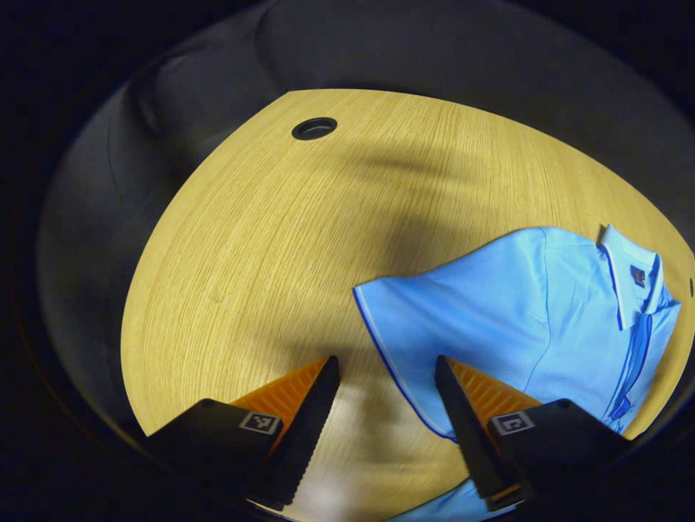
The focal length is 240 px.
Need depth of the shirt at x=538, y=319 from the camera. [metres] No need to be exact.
About 0.12 m
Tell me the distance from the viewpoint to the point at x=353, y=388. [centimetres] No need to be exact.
About 14 cm
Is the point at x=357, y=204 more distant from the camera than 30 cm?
No
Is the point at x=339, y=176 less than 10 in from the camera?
Yes
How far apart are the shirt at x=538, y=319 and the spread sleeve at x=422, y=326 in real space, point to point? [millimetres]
About 94 mm
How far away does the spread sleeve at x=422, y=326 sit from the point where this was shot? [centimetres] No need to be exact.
About 14 cm
